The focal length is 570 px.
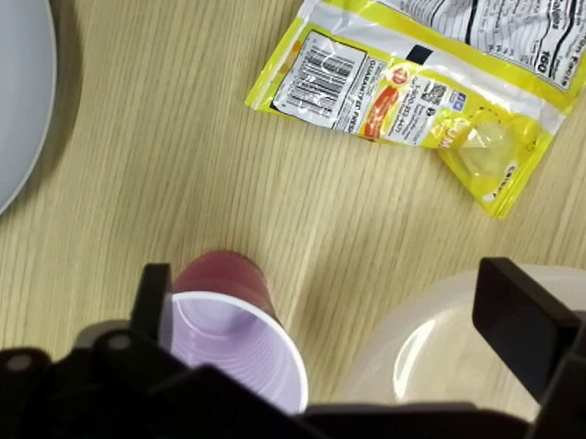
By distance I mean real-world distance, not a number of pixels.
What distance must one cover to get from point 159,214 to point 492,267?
23.0 centimetres

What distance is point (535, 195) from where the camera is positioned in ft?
1.153

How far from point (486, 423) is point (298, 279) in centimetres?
26.1

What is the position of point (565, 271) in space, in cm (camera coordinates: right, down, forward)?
(15.9, 3.1, 36.1)

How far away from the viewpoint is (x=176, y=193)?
343 millimetres

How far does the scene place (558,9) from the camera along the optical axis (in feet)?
0.997

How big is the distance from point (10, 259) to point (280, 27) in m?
0.221

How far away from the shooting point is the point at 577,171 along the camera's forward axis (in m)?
0.349

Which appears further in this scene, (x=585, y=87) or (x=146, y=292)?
(x=585, y=87)

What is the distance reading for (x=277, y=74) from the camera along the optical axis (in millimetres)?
301

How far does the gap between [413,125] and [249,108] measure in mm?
92

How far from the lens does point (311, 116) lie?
12.10 inches

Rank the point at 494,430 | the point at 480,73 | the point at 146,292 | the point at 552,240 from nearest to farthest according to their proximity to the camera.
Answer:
1. the point at 494,430
2. the point at 146,292
3. the point at 480,73
4. the point at 552,240

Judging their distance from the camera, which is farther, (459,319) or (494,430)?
(459,319)

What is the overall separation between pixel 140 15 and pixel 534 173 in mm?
244

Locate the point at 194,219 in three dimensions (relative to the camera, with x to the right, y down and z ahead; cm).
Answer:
(-6.1, 0.0, 34.5)

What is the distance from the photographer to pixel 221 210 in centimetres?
34.5

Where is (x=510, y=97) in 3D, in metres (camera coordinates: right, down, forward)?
(0.109, -0.062, 0.307)

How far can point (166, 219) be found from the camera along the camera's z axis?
1.133ft

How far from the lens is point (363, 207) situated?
1.144 ft

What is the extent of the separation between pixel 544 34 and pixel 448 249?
0.127 m

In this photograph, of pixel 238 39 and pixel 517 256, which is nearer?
pixel 238 39

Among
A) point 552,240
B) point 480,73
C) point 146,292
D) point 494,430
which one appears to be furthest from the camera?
point 552,240
